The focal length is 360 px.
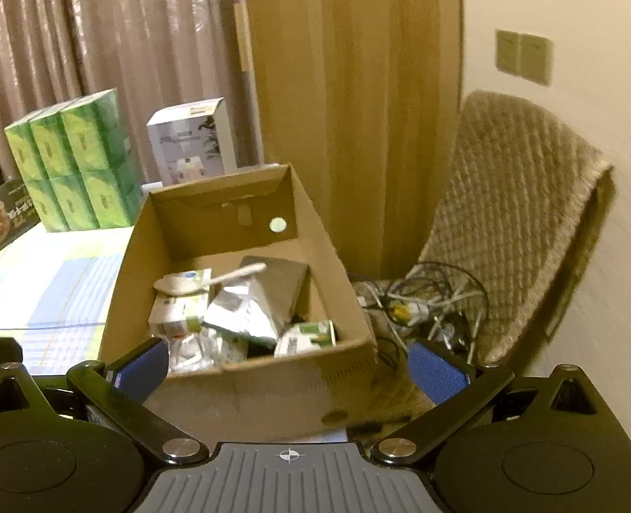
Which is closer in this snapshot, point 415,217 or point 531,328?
point 531,328

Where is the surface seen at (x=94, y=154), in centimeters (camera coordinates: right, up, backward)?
(-39.2, 18.4, -55.7)

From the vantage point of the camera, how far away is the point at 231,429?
28.8 cm

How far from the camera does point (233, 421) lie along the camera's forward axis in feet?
0.92

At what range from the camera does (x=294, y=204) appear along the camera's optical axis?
0.55m

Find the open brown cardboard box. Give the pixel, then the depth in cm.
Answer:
(241, 385), 25.3 cm

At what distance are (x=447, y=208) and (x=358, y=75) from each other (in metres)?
0.38

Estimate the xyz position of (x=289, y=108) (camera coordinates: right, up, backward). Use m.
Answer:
(-0.054, 0.328, -0.773)

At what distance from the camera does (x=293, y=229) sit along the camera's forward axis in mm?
577

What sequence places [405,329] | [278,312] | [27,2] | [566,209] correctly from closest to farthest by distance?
1. [278,312]
2. [566,209]
3. [405,329]
4. [27,2]

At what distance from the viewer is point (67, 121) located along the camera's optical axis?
51.3 centimetres

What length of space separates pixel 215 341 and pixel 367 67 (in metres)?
0.68

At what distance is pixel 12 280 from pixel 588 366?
1.10 m

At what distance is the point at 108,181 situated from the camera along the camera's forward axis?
0.59 meters

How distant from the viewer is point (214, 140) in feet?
2.08

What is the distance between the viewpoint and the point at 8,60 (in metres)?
1.05

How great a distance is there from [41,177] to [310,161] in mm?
607

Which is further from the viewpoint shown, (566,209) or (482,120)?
(482,120)
